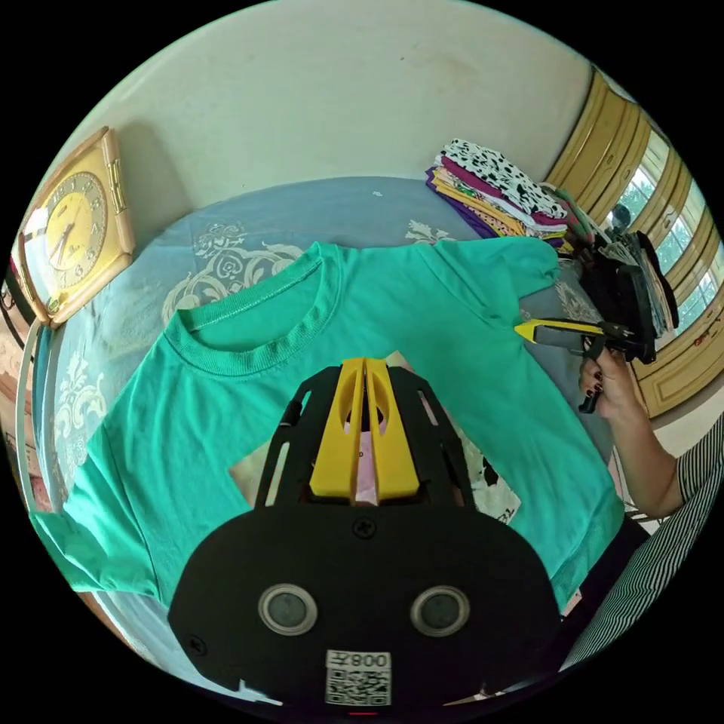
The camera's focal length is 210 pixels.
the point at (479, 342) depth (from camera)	0.277 m
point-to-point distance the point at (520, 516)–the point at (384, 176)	0.833 m
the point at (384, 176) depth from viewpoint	0.484 m
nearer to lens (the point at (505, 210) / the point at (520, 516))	The point at (520, 516)
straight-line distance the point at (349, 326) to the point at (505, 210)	0.496 m
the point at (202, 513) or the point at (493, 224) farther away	The point at (493, 224)
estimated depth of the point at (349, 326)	0.251 m
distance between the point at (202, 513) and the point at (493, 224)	0.745 m
